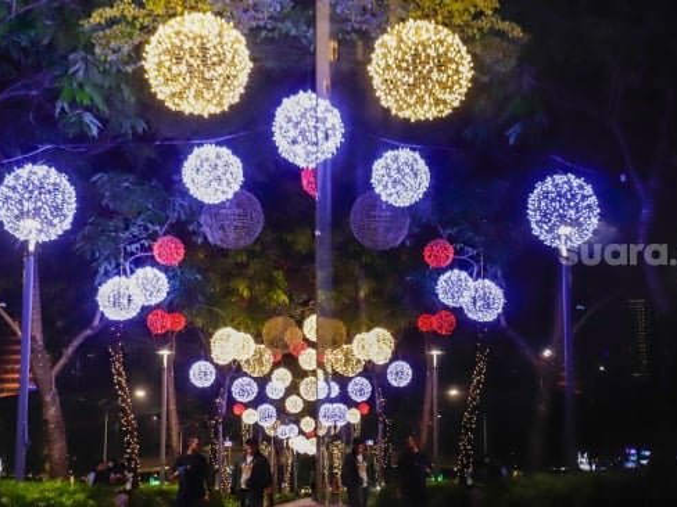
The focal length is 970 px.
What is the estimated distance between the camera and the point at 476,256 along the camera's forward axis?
737 inches

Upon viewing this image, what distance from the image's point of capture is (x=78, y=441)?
121 ft

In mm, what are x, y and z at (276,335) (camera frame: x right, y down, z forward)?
(-1380, 1844, 21613)

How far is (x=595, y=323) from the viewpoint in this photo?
28.8m

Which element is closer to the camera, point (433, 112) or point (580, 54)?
point (433, 112)

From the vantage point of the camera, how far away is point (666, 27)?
11.8 m

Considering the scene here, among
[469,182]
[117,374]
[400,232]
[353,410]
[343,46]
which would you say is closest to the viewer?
[343,46]

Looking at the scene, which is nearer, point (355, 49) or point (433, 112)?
point (433, 112)

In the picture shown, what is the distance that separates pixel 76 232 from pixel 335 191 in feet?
17.2

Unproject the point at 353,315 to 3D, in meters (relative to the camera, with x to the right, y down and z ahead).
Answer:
(0.37, 1.57, 24.61)

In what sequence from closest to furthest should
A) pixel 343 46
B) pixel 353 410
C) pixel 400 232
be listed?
pixel 343 46 → pixel 400 232 → pixel 353 410

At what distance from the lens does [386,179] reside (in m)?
12.2

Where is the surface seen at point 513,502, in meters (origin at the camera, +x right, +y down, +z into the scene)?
(2.10, 2.99, 11.62)

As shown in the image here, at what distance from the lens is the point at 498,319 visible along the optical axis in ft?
62.1

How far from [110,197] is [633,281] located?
8591mm

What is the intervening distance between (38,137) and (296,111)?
6.13m

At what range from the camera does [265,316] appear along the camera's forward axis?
949 inches

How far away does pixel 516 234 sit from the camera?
18.0m

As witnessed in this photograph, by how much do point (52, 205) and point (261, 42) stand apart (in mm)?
3329

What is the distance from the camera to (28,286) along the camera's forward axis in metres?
12.5

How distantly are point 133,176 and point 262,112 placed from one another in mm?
2446

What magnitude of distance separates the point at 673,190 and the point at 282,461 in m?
35.9

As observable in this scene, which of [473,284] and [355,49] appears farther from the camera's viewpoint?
[473,284]
